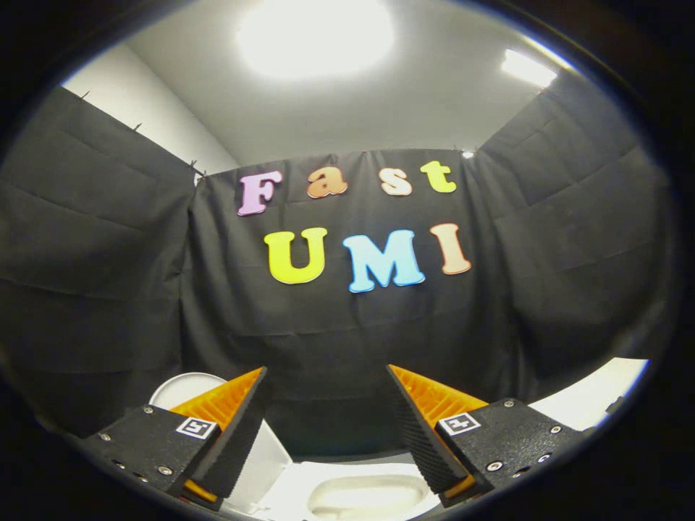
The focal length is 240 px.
Which would the camera see as farther away: the spot at pixel (x=393, y=292) or the spot at pixel (x=428, y=196)?
A) the spot at pixel (x=428, y=196) B) the spot at pixel (x=393, y=292)
-> A
how much farther is the spot at pixel (x=262, y=196) compared to the spot at pixel (x=149, y=205)
A) 40.2 cm B) 129.7 cm C) 72.2 cm
-> A
Depth to the spot at pixel (x=532, y=314), please.
A) 80.1 cm B) 55.3 cm
-> A
Is the distance from the camera to the spot at pixel (x=157, y=380) smaller than the distance from the camera to the spot at pixel (x=330, y=116)?
A) Yes B) No
-> A
How much distance lies between the spot at pixel (x=330, y=116) and the spot at pixel (x=393, y=292), point to point?
A) 239.8 cm B) 112.9 cm
-> A
